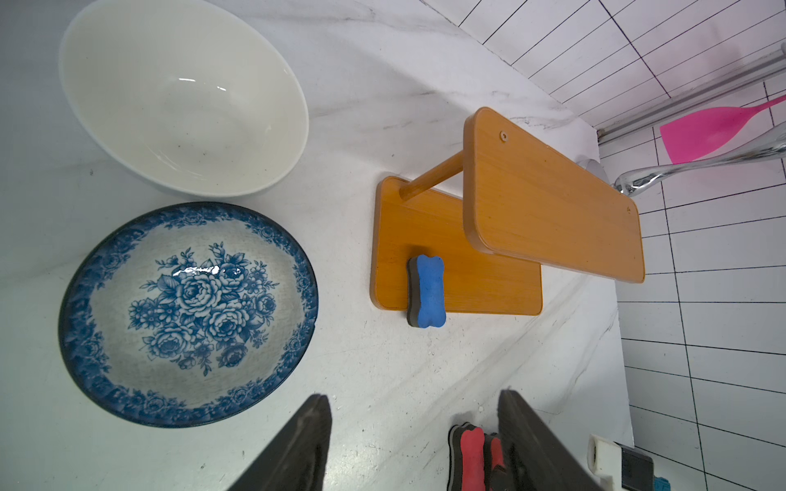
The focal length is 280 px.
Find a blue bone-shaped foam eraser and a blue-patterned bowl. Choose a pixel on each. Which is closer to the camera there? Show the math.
Blue bone-shaped foam eraser: pixel (427, 268), depth ≈ 28.5 cm
Blue-patterned bowl: pixel (189, 307), depth ≈ 19.0 cm
Compare the depths: 19.0 < 28.5
Closer: blue-patterned bowl
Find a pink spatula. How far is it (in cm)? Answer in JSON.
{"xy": [694, 135], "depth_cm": 50.7}
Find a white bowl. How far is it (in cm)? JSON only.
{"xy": [184, 93], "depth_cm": 20.8}
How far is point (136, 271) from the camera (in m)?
0.165
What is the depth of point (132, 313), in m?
0.167
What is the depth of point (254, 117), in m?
0.220
